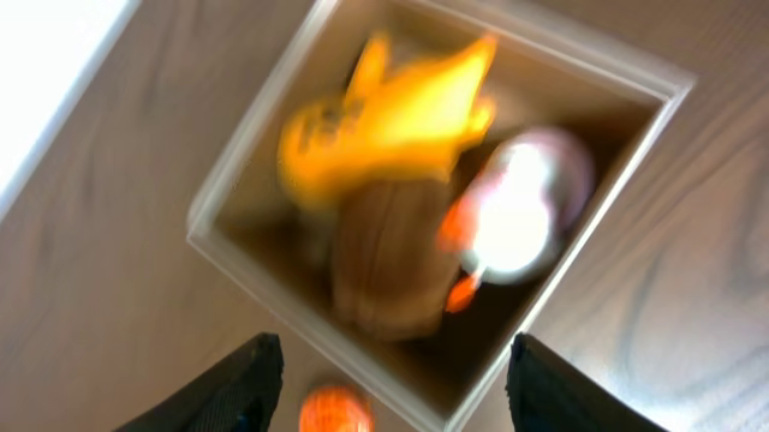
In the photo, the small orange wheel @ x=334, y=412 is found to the left of the gripper.
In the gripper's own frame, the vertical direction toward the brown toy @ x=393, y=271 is down.
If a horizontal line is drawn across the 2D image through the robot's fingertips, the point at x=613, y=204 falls above it.
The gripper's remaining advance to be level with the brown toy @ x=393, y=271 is 11 cm.
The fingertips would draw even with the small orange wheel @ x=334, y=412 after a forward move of 11 cm.
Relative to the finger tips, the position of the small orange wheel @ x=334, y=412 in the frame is lower.
